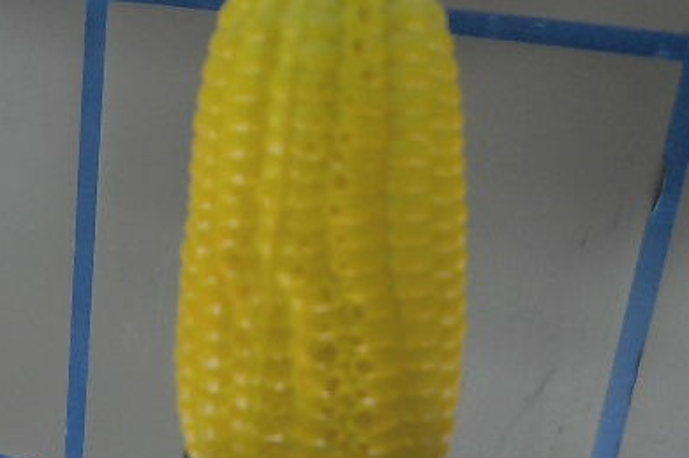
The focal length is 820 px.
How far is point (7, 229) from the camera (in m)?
0.381
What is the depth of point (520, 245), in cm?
33.0
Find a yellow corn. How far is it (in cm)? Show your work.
Position in the image: (319, 319)
Endpoints: (191, 201), (464, 201)
Size in pixels = 464 - 191 = 273 px
True size: about 4.0 cm
Distance from the camera = focal length * true size / size in pixels = 820 * 4.0 / 273 = 12.0 cm
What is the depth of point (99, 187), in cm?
36.6
